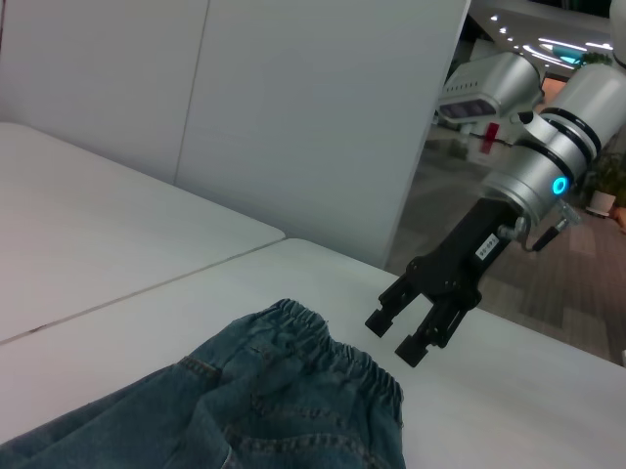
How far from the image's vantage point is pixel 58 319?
0.505 m

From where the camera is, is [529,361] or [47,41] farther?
[47,41]

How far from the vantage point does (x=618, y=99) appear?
0.483 meters

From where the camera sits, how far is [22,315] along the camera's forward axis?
0.495 metres

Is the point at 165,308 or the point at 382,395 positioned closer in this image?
the point at 382,395

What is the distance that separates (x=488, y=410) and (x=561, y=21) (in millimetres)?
6382

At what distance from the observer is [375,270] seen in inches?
32.67

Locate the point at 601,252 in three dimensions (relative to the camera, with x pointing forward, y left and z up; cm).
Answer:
(450.8, -220.4, -11.3)

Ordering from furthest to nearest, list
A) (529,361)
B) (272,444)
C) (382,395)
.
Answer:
(529,361) > (382,395) > (272,444)

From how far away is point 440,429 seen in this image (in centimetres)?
49.4

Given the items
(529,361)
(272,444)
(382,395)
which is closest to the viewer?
(272,444)

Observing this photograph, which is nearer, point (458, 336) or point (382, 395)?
point (382, 395)

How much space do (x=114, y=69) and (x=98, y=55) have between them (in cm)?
3.8

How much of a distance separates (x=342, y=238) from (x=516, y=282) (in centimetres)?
264.6

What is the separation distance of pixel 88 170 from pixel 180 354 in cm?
53.5

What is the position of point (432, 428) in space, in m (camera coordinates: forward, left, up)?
(0.493, -0.104, -0.157)

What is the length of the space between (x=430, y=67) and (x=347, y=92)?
4.64 inches

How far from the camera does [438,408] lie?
1.718 ft

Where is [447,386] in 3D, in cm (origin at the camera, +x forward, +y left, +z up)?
(56.7, -13.3, -14.1)

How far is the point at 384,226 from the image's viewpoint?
867 mm

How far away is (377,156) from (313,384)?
0.459m

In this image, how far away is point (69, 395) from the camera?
416 mm

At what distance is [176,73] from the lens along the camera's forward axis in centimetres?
93.4
